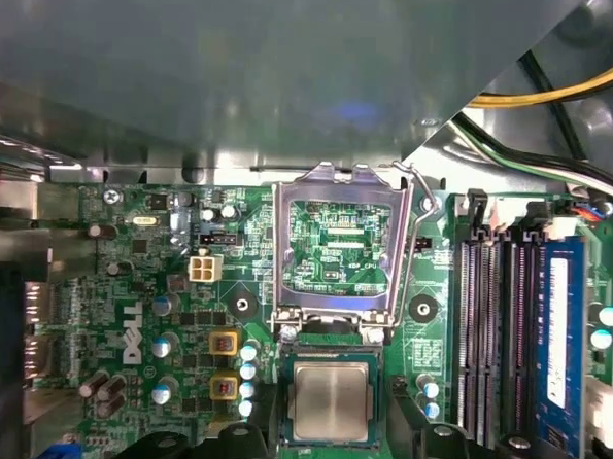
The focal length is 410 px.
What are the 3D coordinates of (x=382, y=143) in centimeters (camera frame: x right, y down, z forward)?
(2.4, -2.7, 12.8)

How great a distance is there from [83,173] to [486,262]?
0.18 metres

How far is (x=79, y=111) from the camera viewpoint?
10.2 cm

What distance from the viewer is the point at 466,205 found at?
0.17 metres

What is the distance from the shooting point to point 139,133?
0.402 ft

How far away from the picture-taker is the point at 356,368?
0.16 meters

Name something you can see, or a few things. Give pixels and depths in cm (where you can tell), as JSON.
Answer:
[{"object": "socket", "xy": [330, 355], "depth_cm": 16.4}, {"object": "thin retention lever", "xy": [426, 189]}, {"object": "cpu", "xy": [332, 400], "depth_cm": 16.0}]

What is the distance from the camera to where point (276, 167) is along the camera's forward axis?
172mm

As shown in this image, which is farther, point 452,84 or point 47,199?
point 47,199

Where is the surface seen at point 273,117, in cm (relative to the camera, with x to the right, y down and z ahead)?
(-0.8, -2.8, 10.3)

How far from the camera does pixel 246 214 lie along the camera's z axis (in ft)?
0.56

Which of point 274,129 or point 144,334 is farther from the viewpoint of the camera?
point 144,334

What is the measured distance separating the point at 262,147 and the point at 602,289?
0.15 m

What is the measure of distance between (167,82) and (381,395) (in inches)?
5.40

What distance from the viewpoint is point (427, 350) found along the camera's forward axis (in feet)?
0.55

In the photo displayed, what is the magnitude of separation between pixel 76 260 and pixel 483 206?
0.16 meters

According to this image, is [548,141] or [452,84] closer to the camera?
[452,84]

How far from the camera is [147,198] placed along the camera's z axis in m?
0.17
